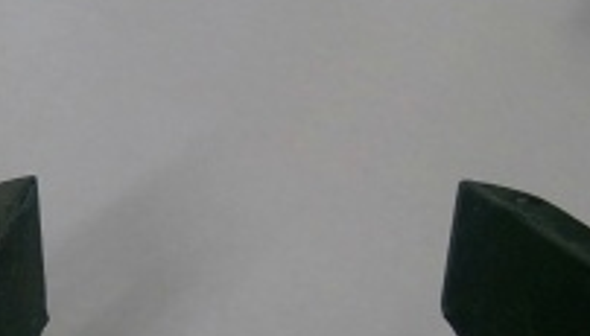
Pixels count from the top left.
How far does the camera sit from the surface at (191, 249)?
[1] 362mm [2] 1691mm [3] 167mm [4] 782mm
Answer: 3
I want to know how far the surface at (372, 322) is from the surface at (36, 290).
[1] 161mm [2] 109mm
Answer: 2
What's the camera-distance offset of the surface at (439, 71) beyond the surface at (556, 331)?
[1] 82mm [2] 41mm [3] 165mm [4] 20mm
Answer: 3
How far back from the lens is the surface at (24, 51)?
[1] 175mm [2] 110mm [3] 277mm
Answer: 1
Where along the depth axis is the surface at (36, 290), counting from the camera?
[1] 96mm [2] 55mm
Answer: 1
